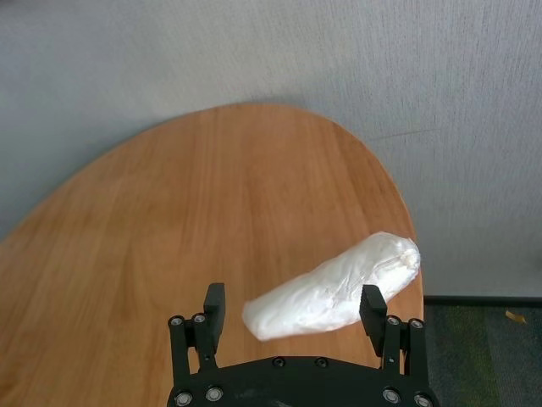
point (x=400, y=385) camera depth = 10.0 centimeters
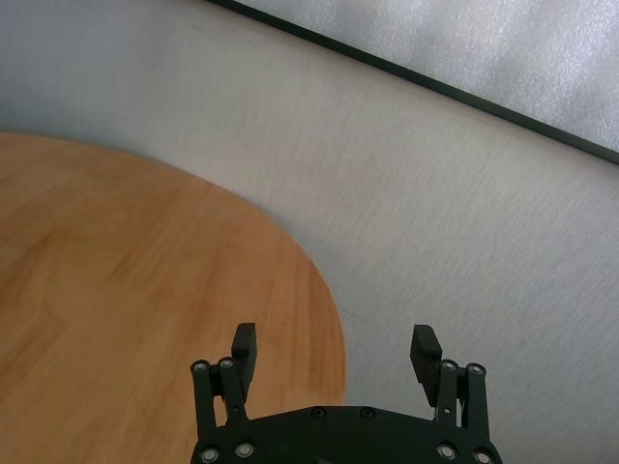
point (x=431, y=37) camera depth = 42.4 centimeters
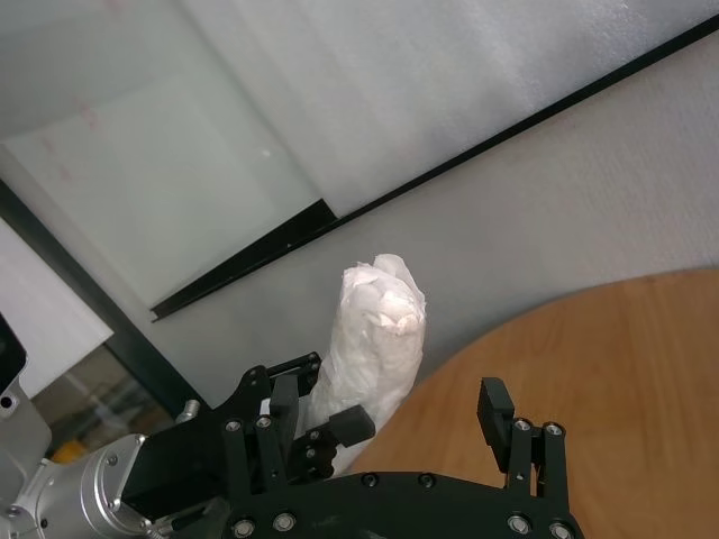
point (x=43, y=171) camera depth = 148.1 centimeters
